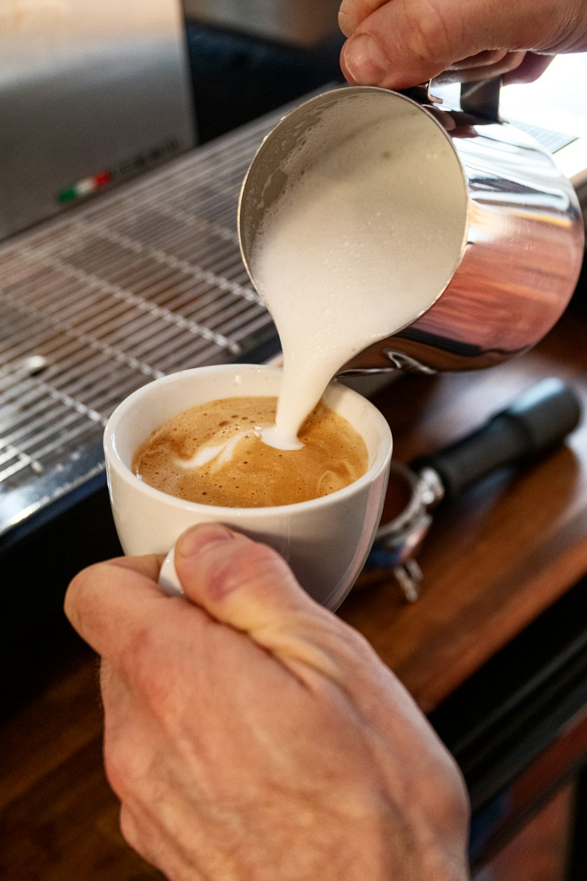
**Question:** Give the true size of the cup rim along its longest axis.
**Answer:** 9.3 cm

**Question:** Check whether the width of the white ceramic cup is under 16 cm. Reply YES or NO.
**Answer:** YES

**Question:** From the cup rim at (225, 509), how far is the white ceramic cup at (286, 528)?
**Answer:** 2.0 cm

